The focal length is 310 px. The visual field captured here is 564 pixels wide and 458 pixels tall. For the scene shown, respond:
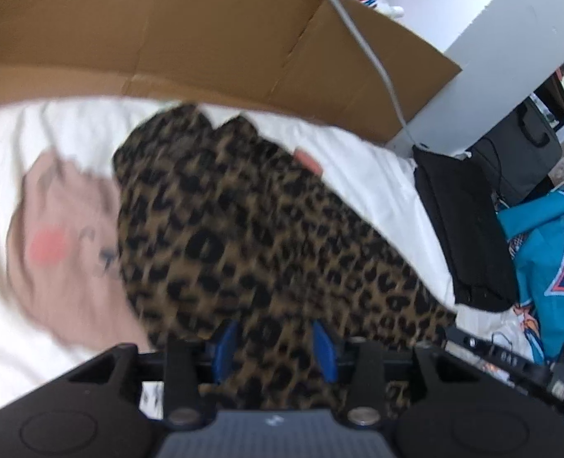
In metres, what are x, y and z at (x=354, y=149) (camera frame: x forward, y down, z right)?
(0.491, -0.132, 0.119)

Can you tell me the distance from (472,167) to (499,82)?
26.5 centimetres

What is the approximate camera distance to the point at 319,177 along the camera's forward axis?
0.426m

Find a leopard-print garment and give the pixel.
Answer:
(236,235)

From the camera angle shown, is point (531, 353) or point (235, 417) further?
point (531, 353)

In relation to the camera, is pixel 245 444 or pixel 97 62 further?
pixel 97 62

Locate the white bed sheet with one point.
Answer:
(360,169)

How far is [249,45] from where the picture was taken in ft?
1.267

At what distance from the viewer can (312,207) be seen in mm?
362

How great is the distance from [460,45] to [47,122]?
605 mm

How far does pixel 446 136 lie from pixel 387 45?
237mm

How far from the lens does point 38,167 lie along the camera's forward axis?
255 mm

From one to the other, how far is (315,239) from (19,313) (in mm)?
314

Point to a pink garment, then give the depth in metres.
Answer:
(66, 252), 0.234 metres

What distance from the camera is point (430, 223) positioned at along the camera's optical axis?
1.613 ft

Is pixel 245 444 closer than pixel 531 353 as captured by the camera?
Yes

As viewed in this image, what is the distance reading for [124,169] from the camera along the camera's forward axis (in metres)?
0.275

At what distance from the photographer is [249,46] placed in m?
0.387

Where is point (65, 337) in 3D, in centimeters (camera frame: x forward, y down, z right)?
(20.2, 8.8, -18.2)

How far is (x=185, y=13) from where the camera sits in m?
0.336
